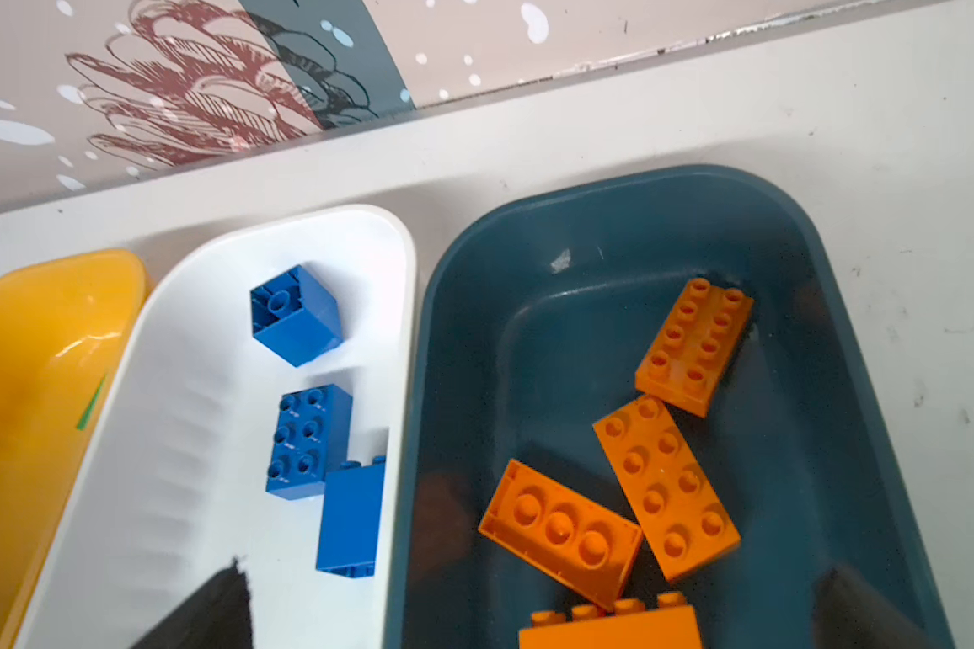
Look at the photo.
[request] If someone blew on the orange brick located at [683, 365] from the side facing away from the middle of the photo, which way would it drift in the image, right or left?
[reply] left
[request] To put the orange lego located at [678, 508] at the image centre by sliding the object itself, should it move right or left?
[reply] left
